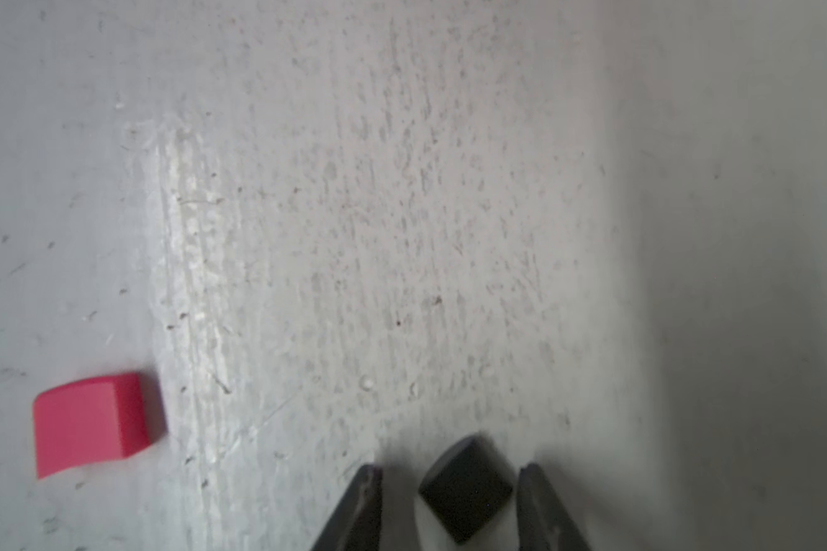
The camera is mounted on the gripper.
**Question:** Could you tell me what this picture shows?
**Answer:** A scuffed, pale surface seen from above, with a small pinkish-red block on one side and dark gripper fingers around a dark-topped, light-sided object at the bottom edge.

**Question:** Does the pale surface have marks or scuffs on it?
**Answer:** Yes, many small ones

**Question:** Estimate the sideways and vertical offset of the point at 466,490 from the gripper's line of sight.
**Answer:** 3 millimetres to the right and 1 millimetre down to line up with the point at 466,490.

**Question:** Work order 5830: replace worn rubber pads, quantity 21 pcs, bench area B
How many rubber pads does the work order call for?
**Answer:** 21 pcs

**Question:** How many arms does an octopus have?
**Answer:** An octopus has eight arms.

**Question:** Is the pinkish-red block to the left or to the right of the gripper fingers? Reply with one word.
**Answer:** Left

